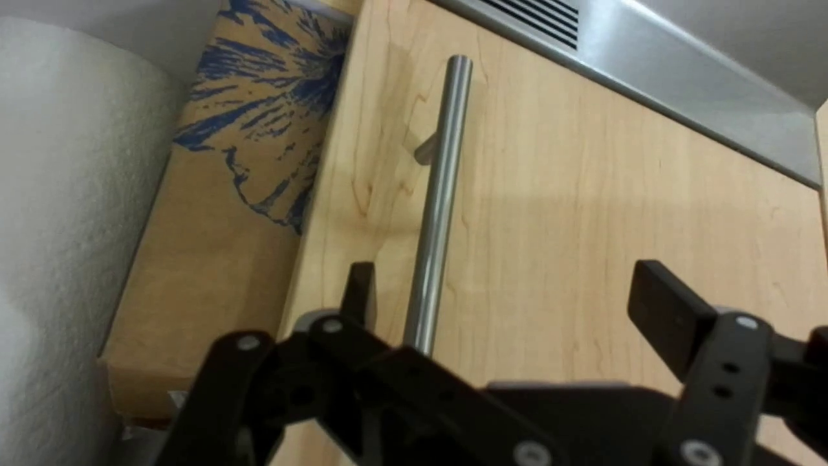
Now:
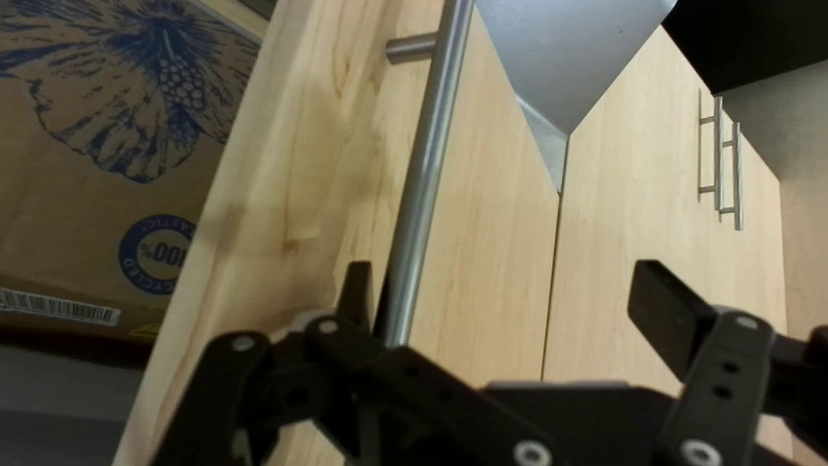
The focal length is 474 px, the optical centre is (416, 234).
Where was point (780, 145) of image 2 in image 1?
out of view
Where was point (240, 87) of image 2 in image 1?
hidden
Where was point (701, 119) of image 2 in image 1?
out of view
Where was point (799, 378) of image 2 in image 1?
on the gripper
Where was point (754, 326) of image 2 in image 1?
on the gripper
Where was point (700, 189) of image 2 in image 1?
out of view
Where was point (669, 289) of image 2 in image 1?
on the gripper
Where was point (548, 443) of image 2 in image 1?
on the gripper
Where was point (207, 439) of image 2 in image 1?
on the gripper
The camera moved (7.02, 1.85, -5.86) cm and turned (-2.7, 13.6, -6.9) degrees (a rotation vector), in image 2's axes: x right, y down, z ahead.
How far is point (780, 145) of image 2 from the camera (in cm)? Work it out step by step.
Match in image 1: out of view, so can't triangulate
Estimated depth ≈ 111.1 cm
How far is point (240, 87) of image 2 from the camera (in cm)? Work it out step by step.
Match in image 1: hidden, so can't triangulate
Estimated depth ≈ 30.6 cm
